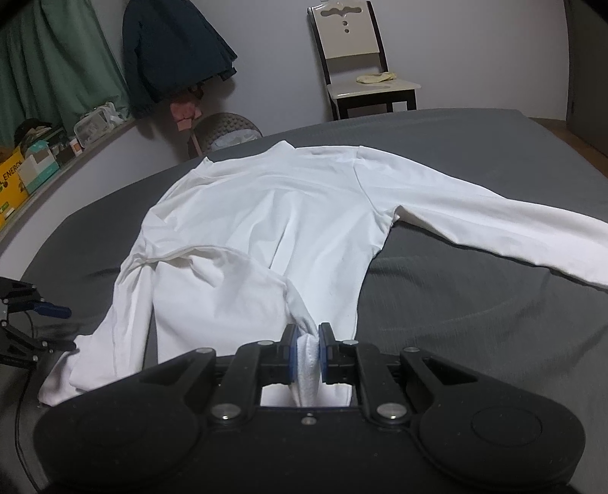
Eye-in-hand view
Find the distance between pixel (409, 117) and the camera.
Somewhere near 51.7 cm.
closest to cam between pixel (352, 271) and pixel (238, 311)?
I'd say pixel (238, 311).
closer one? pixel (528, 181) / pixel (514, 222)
That would be pixel (514, 222).
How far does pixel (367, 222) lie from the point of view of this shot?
Estimated at 29.4 cm.
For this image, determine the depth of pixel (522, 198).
Looks like 28.8 cm.
